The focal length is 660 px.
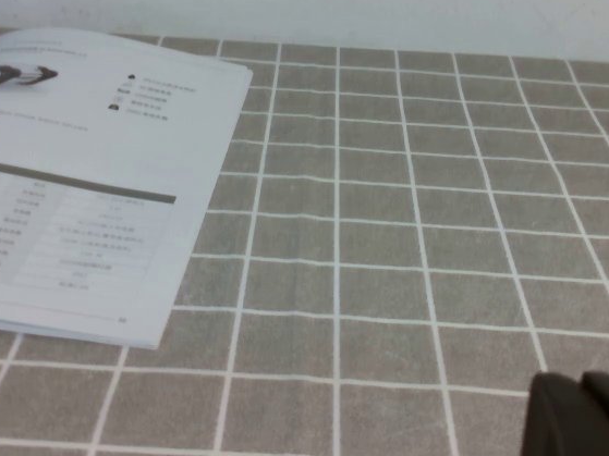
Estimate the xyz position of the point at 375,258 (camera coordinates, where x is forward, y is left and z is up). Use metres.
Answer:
(0.360, -0.039, -0.017)

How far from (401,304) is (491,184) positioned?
13.2 centimetres

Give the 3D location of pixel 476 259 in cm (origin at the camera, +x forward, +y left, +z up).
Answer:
(36.5, -9.5, -1.8)

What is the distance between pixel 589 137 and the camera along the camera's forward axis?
0.476 metres

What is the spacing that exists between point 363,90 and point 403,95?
3.1cm

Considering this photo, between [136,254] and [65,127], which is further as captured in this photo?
[65,127]

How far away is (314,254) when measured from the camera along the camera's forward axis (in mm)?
359

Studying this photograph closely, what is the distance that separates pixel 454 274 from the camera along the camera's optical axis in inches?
13.95

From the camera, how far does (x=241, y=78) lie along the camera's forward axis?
50.4 centimetres

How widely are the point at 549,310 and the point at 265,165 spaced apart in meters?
0.190

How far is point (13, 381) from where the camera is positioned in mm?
282

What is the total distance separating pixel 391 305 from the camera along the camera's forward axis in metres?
0.333

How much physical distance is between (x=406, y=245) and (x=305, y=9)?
0.869 ft

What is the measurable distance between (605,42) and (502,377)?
1.244 feet

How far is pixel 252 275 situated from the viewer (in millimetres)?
342

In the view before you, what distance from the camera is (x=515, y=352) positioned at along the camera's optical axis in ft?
1.035

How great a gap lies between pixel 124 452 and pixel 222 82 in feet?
1.012

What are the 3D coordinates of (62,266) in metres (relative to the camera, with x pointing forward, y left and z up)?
(0.333, 0.121, -0.019)

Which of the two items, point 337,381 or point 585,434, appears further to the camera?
point 337,381

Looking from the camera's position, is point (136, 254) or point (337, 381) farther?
point (136, 254)

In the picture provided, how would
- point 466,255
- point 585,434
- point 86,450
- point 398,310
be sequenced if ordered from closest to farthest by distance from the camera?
point 585,434
point 86,450
point 398,310
point 466,255

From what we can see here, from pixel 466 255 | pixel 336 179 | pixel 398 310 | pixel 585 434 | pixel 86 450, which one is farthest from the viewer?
pixel 336 179

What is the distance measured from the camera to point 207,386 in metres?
0.286
